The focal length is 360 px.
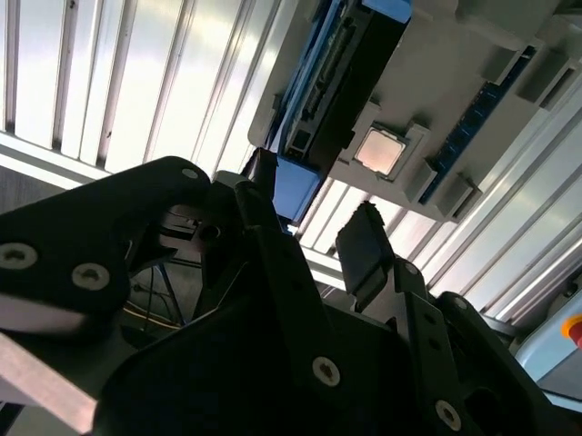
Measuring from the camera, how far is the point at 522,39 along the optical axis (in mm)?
137

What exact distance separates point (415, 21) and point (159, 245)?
252 millimetres

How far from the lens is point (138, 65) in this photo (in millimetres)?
288

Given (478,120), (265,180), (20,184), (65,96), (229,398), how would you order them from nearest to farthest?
(229,398) → (265,180) → (478,120) → (65,96) → (20,184)

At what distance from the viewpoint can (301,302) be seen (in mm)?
76

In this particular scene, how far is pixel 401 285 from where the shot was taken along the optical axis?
109mm

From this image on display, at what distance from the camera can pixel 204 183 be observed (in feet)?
0.339

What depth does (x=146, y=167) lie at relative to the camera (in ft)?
0.317

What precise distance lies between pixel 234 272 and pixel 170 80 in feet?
0.816

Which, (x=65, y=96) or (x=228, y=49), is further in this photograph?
(x=65, y=96)

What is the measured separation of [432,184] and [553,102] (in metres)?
0.103

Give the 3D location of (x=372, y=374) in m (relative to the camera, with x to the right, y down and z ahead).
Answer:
(0.018, 0.034, 0.078)

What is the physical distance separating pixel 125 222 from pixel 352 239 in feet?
0.294

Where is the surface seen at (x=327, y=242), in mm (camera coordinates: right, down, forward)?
(40, 27, 373)

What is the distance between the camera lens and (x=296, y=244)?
0.093m

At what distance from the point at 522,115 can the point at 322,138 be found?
0.230m

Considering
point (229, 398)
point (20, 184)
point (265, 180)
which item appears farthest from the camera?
point (20, 184)

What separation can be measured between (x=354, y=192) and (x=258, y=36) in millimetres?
157

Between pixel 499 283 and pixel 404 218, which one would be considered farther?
pixel 499 283

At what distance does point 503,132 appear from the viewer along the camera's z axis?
298 mm

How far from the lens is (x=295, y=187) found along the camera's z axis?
16.0cm

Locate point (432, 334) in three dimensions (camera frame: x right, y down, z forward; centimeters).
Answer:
(3.5, 2.9, 8.7)
